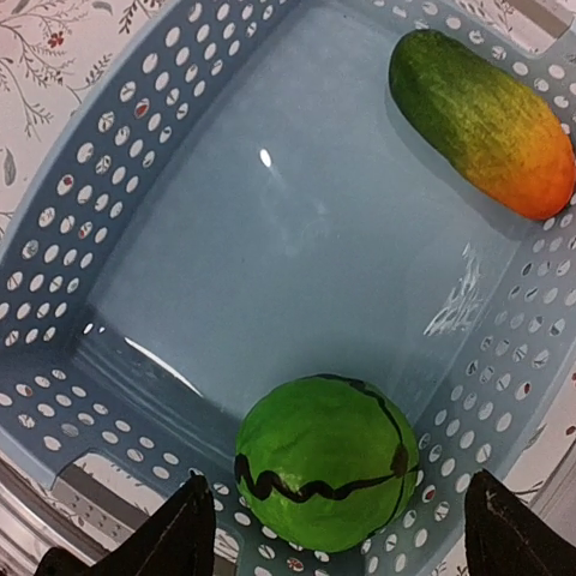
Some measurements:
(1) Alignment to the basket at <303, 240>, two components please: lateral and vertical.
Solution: left: 1.6 centimetres and up: 1.9 centimetres
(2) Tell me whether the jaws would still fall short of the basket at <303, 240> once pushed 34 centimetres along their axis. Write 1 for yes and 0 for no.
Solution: 0
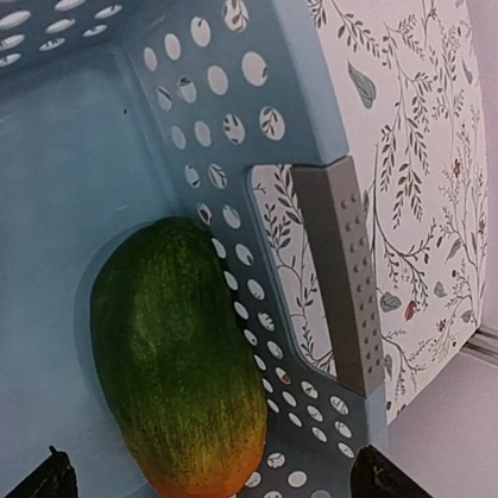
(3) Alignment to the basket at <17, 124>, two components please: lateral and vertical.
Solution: left: 6.7 centimetres and up: 7.8 centimetres
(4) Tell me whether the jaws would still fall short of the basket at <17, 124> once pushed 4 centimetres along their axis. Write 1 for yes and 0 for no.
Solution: 1
